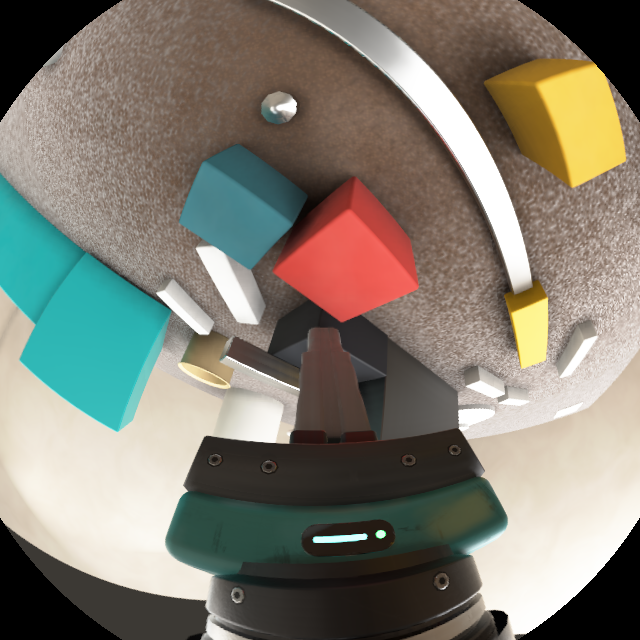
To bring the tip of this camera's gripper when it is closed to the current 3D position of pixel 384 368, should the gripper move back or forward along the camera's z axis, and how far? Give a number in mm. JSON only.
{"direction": "forward", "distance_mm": 50}

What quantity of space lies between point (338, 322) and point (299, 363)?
0.207 feet

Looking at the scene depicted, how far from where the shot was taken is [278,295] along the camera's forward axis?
222 mm

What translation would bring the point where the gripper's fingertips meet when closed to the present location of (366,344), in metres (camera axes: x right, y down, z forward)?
(0.042, 0.010, 0.043)

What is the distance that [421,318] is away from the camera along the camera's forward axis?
21.1 cm

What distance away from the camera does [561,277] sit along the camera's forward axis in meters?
0.120

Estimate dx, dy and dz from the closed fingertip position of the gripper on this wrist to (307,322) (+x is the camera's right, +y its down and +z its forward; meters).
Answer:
(-0.013, -0.011, 0.027)

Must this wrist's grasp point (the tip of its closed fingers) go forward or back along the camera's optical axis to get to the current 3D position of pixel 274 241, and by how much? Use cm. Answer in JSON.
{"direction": "back", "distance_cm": 4.8}

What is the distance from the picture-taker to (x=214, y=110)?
0.084 m

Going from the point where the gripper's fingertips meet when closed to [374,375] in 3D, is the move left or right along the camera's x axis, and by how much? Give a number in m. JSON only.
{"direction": "right", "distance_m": 0.052}

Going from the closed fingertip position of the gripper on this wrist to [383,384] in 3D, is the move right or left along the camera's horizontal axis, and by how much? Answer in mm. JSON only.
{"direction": "right", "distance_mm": 61}

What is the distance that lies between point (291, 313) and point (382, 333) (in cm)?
9.9

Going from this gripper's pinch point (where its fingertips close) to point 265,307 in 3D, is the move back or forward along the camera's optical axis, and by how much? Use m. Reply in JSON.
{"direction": "forward", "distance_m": 0.076}

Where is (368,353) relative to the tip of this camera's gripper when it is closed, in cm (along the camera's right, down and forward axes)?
(4.3, 1.8, 4.0)

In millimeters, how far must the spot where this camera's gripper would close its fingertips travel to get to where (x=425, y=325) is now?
119

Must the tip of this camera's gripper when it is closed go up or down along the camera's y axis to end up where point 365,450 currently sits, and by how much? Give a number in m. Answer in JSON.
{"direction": "down", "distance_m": 0.023}

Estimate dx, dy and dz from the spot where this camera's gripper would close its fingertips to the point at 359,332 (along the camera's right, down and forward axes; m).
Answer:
(0.034, -0.002, 0.042)

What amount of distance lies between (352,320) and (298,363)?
0.070 meters

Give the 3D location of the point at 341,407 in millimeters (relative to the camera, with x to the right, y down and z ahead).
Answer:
(9, 35, 85)

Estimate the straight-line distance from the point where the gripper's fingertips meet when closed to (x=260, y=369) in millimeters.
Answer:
76
